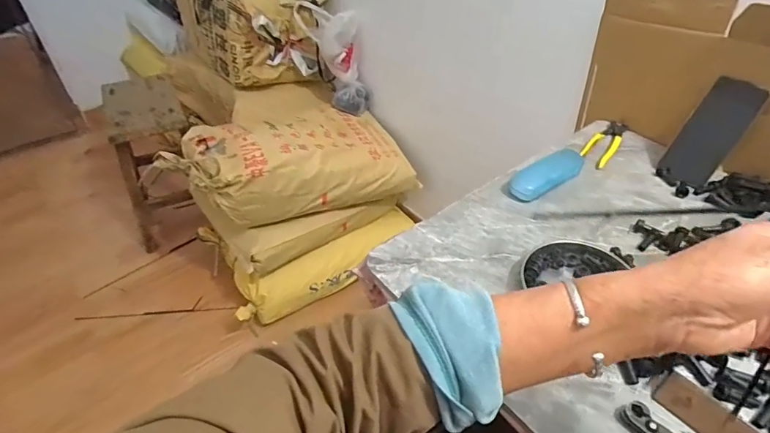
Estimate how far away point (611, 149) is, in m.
0.783
